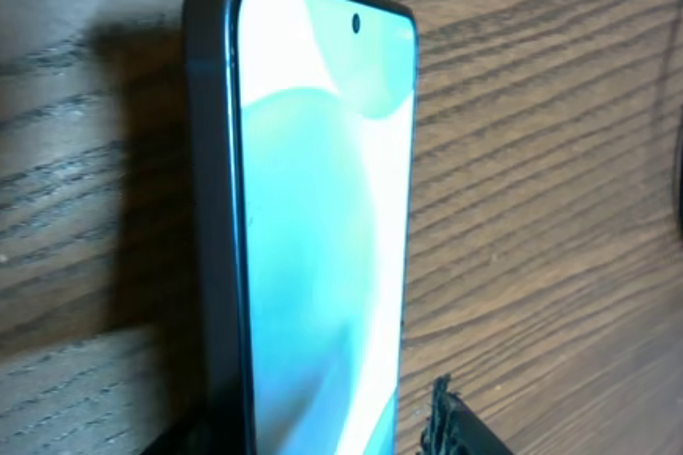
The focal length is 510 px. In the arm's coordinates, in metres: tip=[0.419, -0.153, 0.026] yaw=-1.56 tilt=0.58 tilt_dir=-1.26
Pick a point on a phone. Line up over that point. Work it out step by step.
Phone: pixel (300, 44)
Spot straight below the gripper: (308, 426)
Offset right in the image ≈ 0.000 m
Offset up in the image ≈ 0.067 m
Image right, in the arm's axes = (cos(yaw), sin(yaw)) = (cos(-1.56), sin(-1.56)) = (0.011, -1.000)
Image up, in the arm's axes = (-sin(yaw), cos(yaw)) = (1.000, 0.011)
Move = offset right × image right + offset up × image up = 0.000 × (0.011, -1.000) + 0.067 × (1.000, 0.011) = (0.067, 0.001) m
Goal = tip + move = (0.419, -0.153) + (0.067, 0.001) = (0.486, -0.152) m
Length of the move = √(0.067² + 0.001²) = 0.067 m
Lined up to begin with (within 0.02 m)? 0.067 ≥ 0.02, so no
